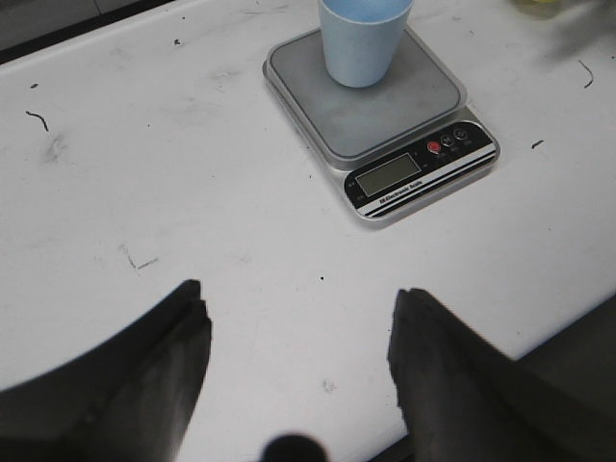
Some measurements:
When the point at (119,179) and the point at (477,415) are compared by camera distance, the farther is the point at (119,179).
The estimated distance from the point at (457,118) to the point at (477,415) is 38.4 cm.
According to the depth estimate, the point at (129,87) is 47.3 cm from the camera.
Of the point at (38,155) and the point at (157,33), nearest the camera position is the point at (38,155).
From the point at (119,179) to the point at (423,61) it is 29.7 cm.
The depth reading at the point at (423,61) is 44.0 cm.
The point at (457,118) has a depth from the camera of 42.8 cm.
